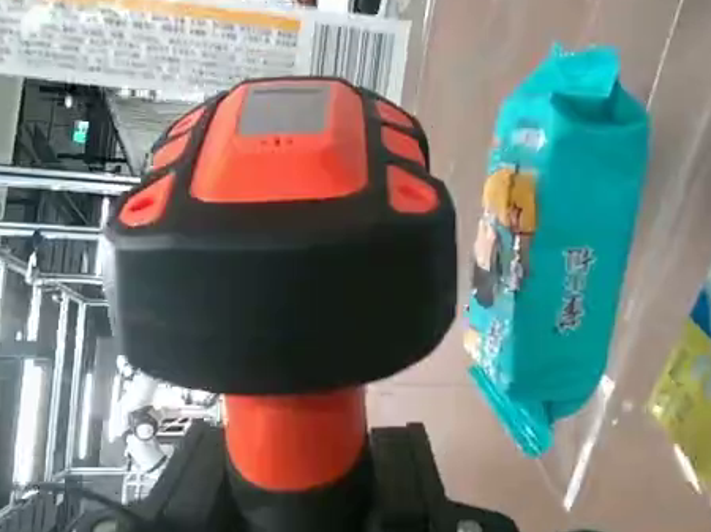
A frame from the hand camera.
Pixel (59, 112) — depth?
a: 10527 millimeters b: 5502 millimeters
b
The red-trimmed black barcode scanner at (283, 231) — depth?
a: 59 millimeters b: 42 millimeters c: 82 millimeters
c
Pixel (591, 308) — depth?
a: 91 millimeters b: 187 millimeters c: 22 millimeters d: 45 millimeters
b
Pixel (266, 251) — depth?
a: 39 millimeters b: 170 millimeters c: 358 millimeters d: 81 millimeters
d
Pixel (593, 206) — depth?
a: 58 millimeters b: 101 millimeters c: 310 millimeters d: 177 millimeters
d
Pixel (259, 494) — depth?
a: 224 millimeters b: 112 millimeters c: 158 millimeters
b
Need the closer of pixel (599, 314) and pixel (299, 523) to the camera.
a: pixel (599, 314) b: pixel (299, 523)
b
